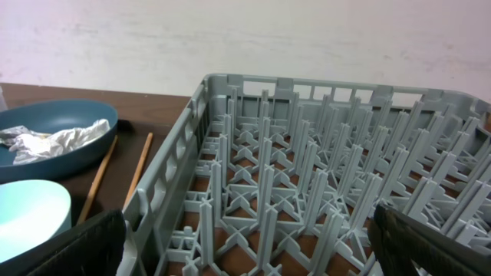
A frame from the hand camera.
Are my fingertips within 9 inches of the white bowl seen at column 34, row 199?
no

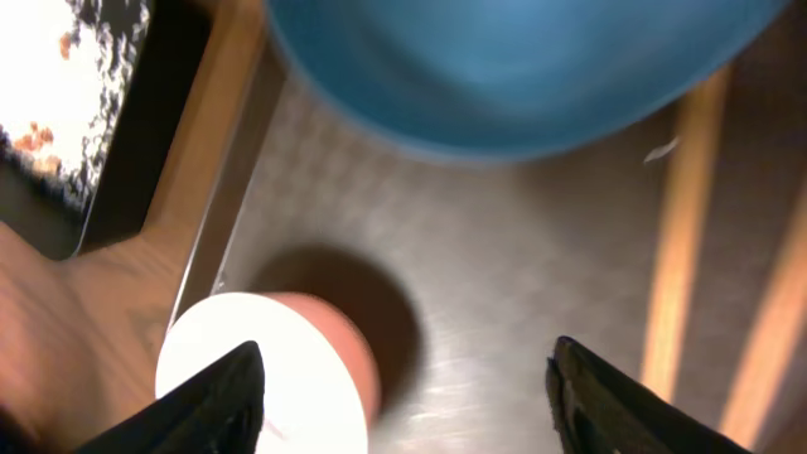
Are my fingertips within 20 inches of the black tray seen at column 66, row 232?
yes

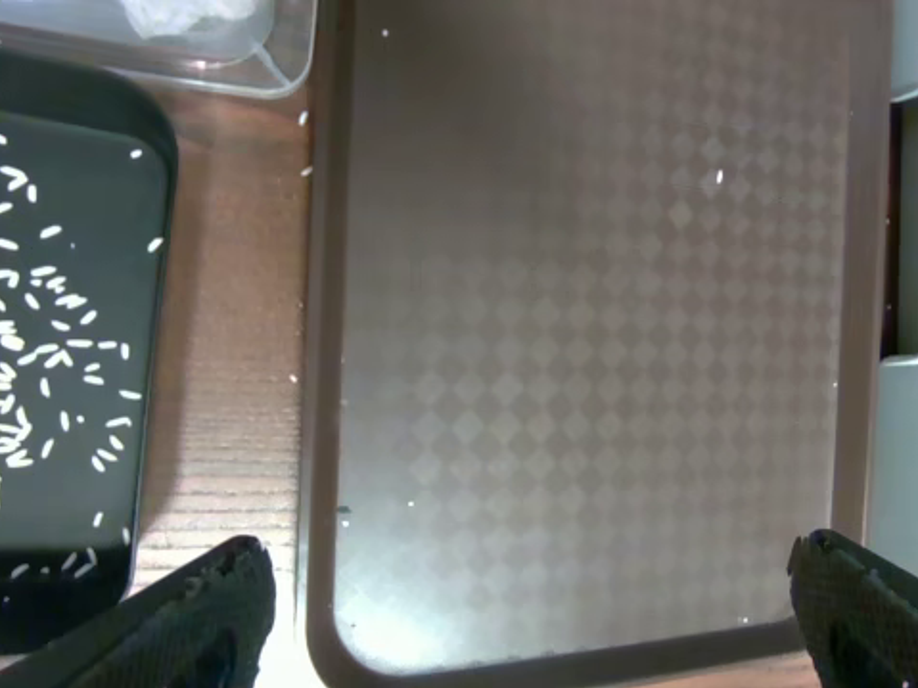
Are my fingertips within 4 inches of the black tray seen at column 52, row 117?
no

